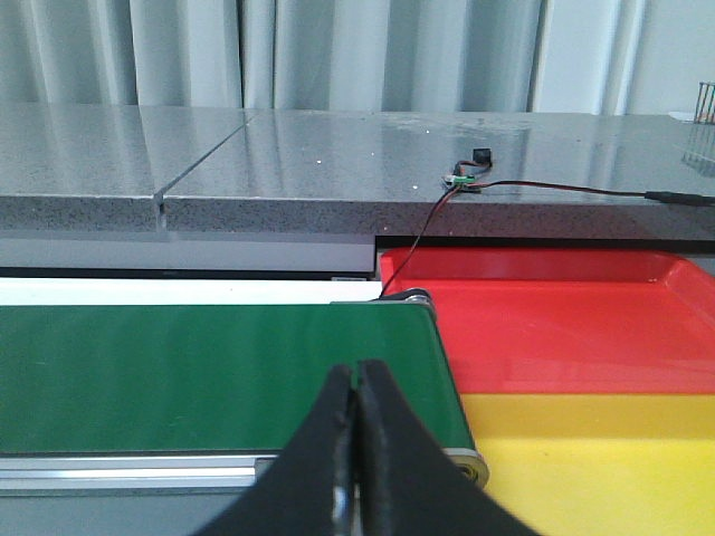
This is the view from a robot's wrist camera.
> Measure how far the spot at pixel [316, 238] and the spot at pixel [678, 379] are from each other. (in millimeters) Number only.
351
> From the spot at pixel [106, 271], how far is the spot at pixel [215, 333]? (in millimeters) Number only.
302
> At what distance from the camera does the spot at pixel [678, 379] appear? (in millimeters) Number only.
436
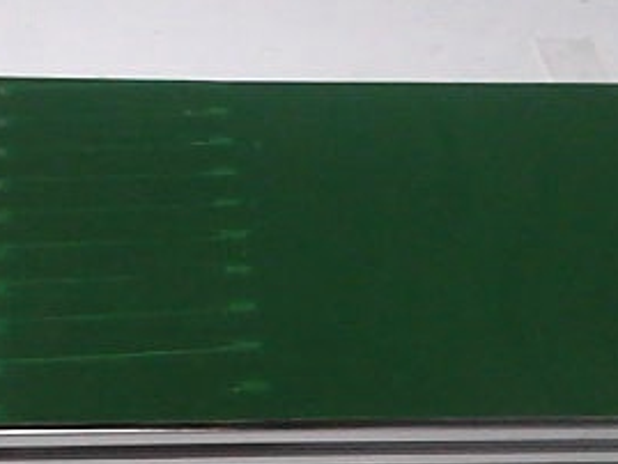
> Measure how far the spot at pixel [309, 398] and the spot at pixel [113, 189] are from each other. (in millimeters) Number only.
100
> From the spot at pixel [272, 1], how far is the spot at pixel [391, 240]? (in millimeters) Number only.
237
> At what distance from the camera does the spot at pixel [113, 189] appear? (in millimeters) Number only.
367
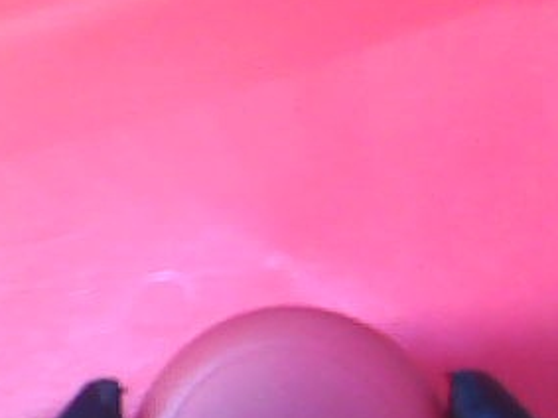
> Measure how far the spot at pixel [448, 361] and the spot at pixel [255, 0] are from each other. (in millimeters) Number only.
104
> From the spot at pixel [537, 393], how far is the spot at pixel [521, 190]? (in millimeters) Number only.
47
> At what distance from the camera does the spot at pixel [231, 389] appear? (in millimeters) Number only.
108
